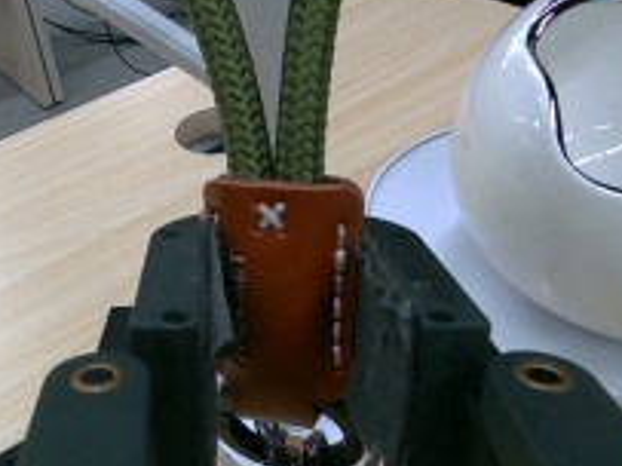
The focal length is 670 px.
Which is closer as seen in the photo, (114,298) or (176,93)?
(114,298)

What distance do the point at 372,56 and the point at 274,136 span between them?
36.5cm

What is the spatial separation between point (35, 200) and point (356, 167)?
0.561 ft

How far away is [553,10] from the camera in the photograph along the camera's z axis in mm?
218

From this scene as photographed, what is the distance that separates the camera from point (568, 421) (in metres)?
0.066

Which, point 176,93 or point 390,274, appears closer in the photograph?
point 390,274

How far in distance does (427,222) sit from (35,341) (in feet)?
0.575

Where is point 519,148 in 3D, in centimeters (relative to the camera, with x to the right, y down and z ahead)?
(6.2, -2.5, 20.9)

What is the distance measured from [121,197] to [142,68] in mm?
1690

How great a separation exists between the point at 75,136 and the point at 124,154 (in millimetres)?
40

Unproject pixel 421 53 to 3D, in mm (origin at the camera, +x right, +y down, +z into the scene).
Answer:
(71, -118, 449)

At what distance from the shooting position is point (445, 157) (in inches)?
13.11

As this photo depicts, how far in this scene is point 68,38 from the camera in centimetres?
203.2

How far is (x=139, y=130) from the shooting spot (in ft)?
1.266

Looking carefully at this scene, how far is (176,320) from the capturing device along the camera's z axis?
7.4cm

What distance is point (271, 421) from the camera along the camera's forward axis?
0.328 ft

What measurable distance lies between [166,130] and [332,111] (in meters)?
0.098

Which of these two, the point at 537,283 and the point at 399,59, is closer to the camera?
the point at 537,283

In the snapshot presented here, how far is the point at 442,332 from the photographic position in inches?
2.97

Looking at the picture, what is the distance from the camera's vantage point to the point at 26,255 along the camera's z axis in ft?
1.001

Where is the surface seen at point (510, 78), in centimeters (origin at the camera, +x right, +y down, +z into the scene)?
(6.1, -4.8, 21.6)

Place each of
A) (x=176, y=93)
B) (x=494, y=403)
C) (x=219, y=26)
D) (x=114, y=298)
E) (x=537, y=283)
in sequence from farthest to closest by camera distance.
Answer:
(x=176, y=93)
(x=114, y=298)
(x=537, y=283)
(x=219, y=26)
(x=494, y=403)

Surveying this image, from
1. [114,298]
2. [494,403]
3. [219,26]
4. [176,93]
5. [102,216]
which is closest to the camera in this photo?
[494,403]
